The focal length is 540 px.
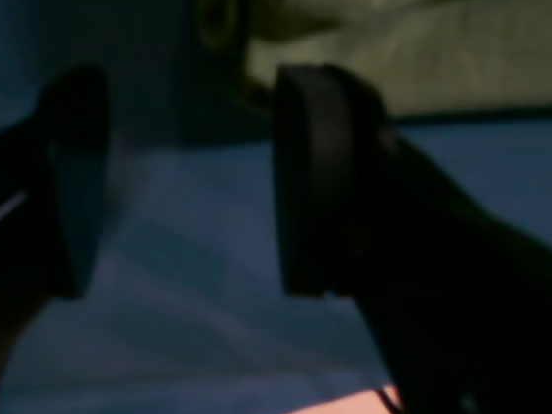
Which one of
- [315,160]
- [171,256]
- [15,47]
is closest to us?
[315,160]

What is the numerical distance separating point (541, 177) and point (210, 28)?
0.11 m

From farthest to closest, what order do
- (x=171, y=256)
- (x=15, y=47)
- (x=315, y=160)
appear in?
(x=171, y=256), (x=15, y=47), (x=315, y=160)

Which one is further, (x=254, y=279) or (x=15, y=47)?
(x=254, y=279)

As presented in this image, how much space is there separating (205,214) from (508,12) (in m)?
0.10

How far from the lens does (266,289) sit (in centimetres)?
15.8

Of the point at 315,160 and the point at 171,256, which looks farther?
the point at 171,256

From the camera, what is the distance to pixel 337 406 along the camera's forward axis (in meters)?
0.18

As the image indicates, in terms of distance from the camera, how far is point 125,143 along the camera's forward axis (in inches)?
5.31

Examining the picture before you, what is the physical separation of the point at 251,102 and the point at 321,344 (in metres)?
0.08

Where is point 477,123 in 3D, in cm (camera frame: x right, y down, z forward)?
(5.5, -2.4, 15.6)

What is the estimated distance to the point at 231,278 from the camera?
155 millimetres

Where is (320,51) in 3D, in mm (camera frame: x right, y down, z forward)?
(11, -38, 131)

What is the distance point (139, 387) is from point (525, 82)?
137mm

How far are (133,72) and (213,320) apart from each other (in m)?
0.07

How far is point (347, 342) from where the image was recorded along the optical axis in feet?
0.56

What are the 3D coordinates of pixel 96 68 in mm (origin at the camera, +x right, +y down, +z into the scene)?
(-45, -35, 128)

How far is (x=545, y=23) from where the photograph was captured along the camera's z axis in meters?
0.15

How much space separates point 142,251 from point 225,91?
0.05 m

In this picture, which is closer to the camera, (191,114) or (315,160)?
(315,160)

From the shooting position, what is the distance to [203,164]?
142 millimetres

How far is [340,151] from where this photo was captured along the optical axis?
0.278 feet

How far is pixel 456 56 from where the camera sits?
144 millimetres
